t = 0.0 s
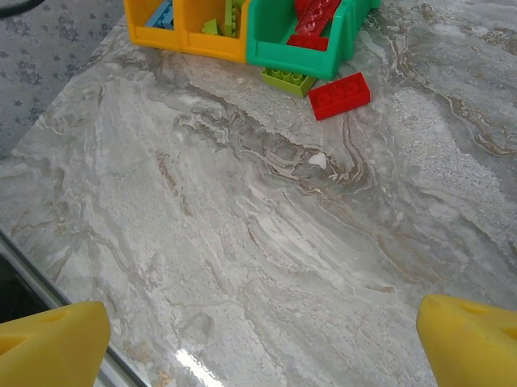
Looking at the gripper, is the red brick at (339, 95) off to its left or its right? right
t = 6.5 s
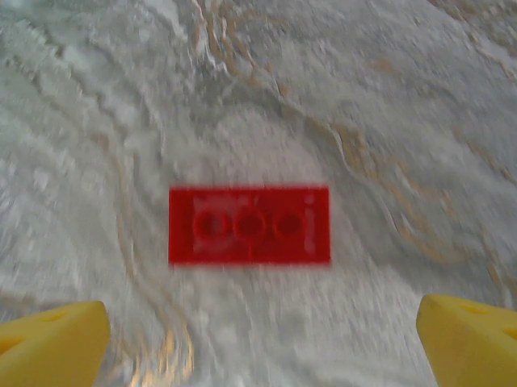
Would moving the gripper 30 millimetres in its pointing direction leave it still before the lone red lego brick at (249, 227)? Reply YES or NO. YES
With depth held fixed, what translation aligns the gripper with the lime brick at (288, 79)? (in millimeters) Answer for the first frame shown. 37 millimetres to the right, 34 millimetres up
